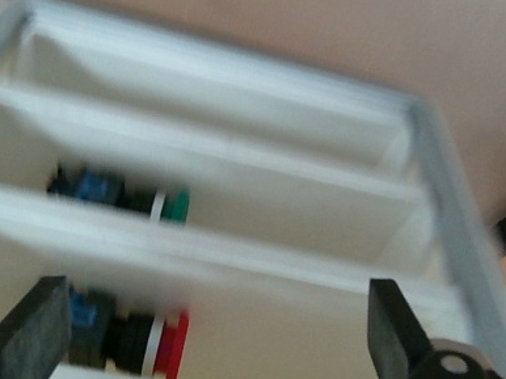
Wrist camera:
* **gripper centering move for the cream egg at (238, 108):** not in view
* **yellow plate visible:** no
